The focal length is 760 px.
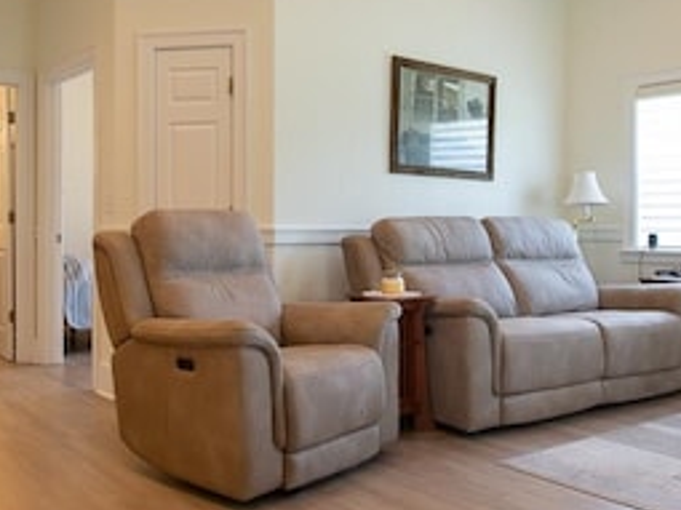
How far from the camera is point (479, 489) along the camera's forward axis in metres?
3.03

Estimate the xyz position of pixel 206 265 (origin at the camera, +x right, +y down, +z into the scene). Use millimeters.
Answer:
(-623, 45, 3454)

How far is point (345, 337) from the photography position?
3407mm

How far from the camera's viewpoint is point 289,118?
14.1 feet

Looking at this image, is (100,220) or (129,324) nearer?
(129,324)

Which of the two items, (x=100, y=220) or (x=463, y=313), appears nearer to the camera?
(x=463, y=313)

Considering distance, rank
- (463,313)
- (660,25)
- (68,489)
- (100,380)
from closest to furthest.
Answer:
(68,489)
(463,313)
(100,380)
(660,25)

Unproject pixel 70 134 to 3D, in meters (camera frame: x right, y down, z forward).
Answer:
(-2.13, -0.95, 5.78)

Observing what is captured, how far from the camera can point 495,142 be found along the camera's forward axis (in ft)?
18.2

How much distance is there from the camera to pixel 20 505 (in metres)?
2.72

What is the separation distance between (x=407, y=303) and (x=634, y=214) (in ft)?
8.71

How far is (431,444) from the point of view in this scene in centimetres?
365

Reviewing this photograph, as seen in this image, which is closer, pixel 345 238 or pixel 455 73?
pixel 345 238

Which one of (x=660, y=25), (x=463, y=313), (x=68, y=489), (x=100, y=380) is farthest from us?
(x=660, y=25)

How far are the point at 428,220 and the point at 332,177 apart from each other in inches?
24.2

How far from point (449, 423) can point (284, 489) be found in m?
1.17

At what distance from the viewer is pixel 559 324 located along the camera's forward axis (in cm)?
416

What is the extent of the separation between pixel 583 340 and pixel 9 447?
290 centimetres

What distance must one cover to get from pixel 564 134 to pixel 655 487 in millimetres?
3528

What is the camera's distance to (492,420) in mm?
3779

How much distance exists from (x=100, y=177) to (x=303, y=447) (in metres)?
2.36

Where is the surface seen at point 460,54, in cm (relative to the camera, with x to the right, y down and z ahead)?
(80, -138, 527)

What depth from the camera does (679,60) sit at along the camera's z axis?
212 inches
